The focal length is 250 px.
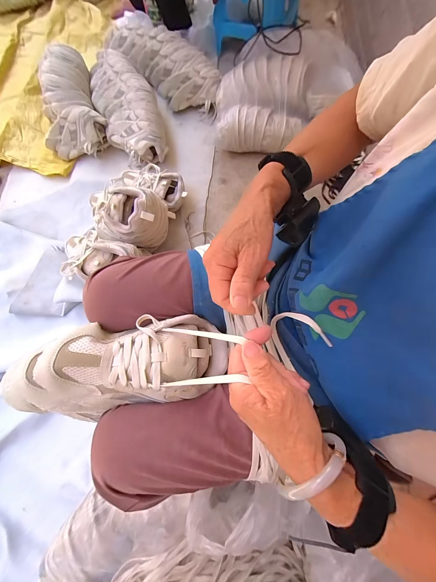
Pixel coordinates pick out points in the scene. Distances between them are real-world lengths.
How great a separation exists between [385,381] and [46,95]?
127.1 centimetres

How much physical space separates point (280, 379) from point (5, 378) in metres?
0.368

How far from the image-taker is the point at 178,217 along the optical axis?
85.3 centimetres

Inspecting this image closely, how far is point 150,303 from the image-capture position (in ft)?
1.063

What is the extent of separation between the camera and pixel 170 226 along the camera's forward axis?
2.778ft

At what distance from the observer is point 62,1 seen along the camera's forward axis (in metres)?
1.273

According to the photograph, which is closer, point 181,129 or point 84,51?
point 181,129

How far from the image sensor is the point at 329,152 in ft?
0.897

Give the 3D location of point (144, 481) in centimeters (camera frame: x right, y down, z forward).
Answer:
(-8.2, 21.2, 27.3)

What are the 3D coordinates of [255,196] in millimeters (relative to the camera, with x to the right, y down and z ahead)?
(37, -92, 239)

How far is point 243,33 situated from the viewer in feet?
3.388

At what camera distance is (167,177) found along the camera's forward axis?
0.777m

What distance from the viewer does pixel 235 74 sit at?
2.854 feet

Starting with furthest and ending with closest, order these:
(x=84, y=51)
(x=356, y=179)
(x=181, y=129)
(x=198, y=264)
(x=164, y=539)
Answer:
(x=84, y=51), (x=181, y=129), (x=164, y=539), (x=198, y=264), (x=356, y=179)

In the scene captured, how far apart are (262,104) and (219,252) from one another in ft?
2.800

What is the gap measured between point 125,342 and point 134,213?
34.1cm

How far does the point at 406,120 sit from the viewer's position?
203 mm

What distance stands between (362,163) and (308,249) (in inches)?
4.09

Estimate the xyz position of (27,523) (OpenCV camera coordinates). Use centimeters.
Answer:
(-48.5, 59.0, 62.3)

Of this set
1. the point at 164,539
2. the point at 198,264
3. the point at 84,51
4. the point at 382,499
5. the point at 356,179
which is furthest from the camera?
the point at 84,51

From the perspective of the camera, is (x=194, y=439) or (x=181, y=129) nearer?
(x=194, y=439)

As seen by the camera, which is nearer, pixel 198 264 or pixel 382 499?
pixel 382 499

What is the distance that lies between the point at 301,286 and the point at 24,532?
0.905 m
